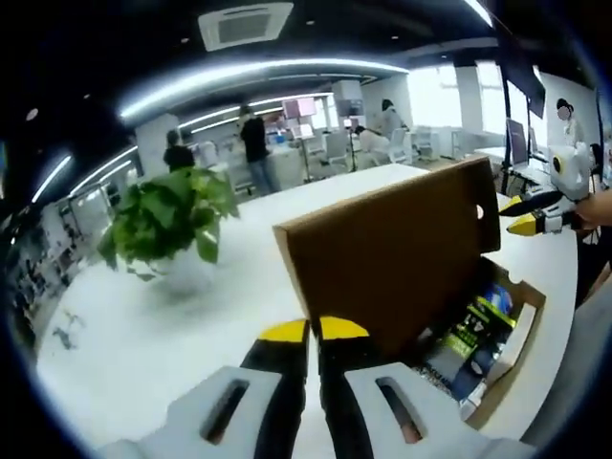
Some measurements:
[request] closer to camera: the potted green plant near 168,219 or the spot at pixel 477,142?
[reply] I'd say the potted green plant near 168,219.
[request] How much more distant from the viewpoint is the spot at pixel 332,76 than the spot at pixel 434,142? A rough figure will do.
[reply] My estimate is 0.7 m.
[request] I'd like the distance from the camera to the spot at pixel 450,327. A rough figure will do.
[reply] 0.2 m or so.
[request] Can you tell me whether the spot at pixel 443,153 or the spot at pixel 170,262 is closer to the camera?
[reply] It looks like the spot at pixel 170,262 is nearer.
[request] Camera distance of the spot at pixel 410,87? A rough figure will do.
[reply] The spot at pixel 410,87 sits about 4.1 m away.
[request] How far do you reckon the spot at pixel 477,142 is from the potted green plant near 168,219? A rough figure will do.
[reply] The distance is about 5.1 m.
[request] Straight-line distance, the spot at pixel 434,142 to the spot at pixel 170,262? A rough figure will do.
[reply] My estimate is 5.2 m.
